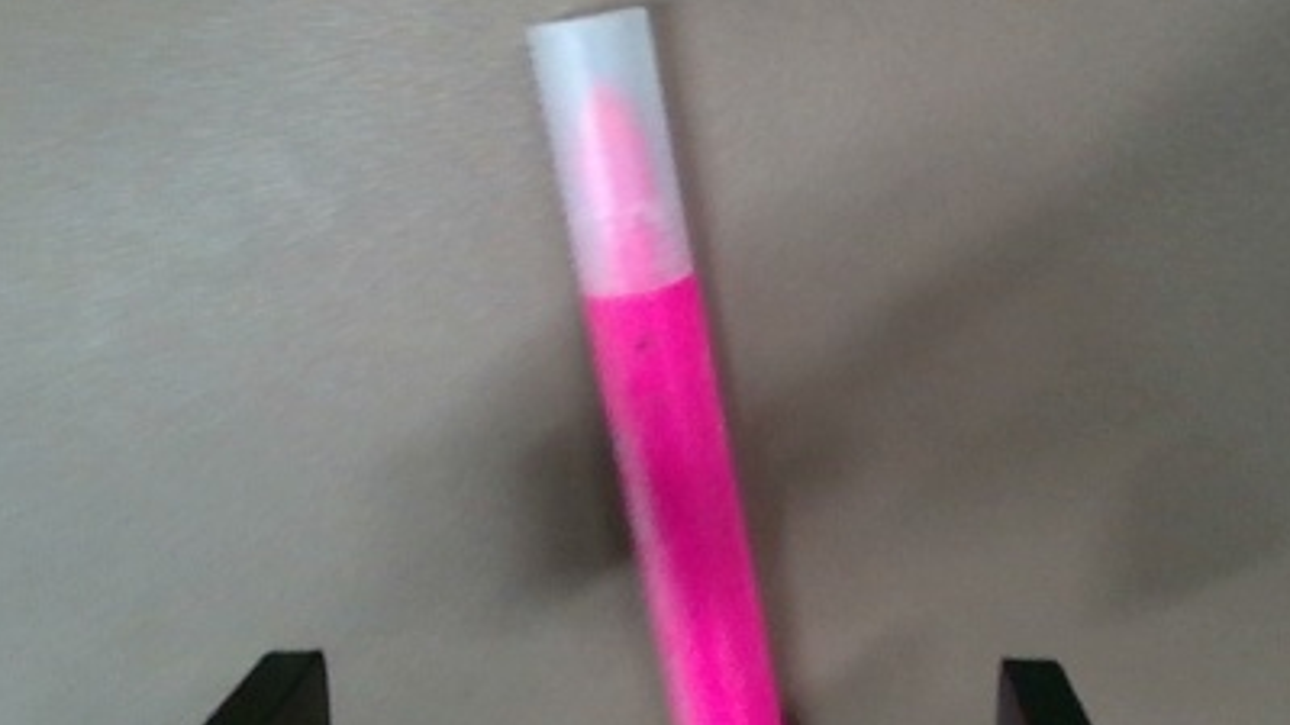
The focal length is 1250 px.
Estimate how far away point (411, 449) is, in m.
0.178
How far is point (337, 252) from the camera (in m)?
0.171
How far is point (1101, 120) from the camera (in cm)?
16.2
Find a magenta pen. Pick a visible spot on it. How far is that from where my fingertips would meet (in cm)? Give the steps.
Where the fingertips would meet: at (674, 700), depth ≈ 16.4 cm
Magenta pen: at (669, 507), depth ≈ 16.9 cm
Forward = object depth − fingertip depth = 16.9 − 16.4 = 0.5 cm
Right of the fingertips ≈ -0.1 cm
Down from the fingertips ≈ -2.5 cm
Straight-line distance = √(forward² + right² + down²) = √(0.5² + (-0.1)² + (-2.5)²) = 2.6 cm
